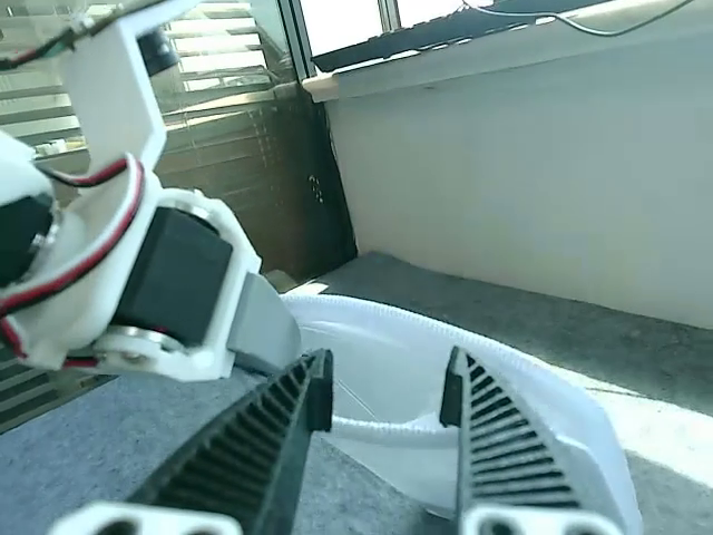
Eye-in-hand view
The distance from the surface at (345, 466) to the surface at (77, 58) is 0.31 m.
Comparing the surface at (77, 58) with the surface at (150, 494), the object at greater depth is the surface at (77, 58).
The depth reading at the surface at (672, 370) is 0.39 m.
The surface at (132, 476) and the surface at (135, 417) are 0.09 m apart.
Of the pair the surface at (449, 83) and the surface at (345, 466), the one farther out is the surface at (449, 83).
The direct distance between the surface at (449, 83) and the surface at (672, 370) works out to 0.35 m.
